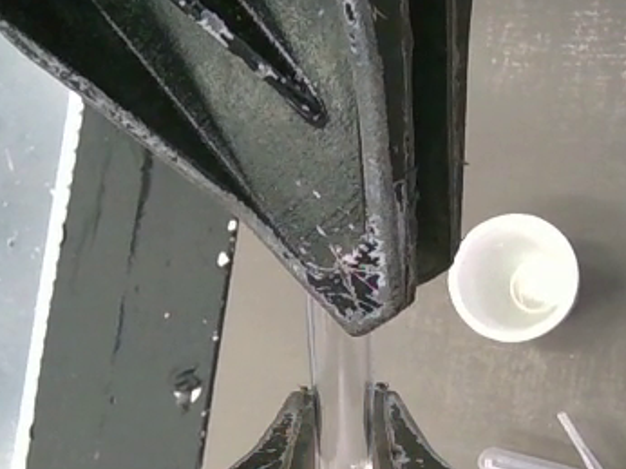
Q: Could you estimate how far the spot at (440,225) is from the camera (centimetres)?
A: 12.0 centimetres.
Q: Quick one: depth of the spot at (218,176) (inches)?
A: 4.5 inches.
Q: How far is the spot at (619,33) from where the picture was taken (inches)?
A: 10.9 inches.
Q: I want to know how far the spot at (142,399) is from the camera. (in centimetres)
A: 36.3 centimetres.
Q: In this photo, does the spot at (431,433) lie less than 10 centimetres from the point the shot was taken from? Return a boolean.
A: False
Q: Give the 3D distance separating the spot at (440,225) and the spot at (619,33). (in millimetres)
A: 199 millimetres.
